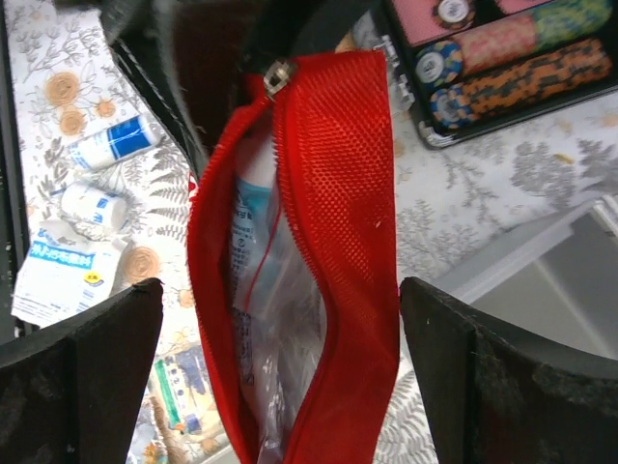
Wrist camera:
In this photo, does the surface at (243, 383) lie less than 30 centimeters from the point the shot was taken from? Yes
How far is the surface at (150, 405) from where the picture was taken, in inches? 15.3 inches
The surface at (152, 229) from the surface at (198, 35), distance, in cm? 34.9 centimeters
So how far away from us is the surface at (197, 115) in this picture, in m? 0.122 meters
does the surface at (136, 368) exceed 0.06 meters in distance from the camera Yes
